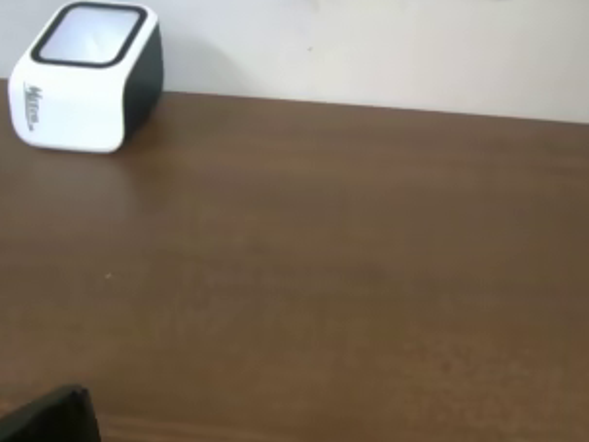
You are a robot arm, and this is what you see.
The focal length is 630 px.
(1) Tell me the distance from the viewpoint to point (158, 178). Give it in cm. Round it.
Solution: It's about 50 cm away.
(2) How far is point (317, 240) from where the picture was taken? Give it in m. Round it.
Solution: It's 0.43 m away.
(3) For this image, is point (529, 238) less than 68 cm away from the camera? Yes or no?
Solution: yes
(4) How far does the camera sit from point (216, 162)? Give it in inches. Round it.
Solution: Its depth is about 20 in.
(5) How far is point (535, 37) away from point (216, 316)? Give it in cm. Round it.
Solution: That's roughly 40 cm.
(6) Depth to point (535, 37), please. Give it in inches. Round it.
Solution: Looks like 22 in.
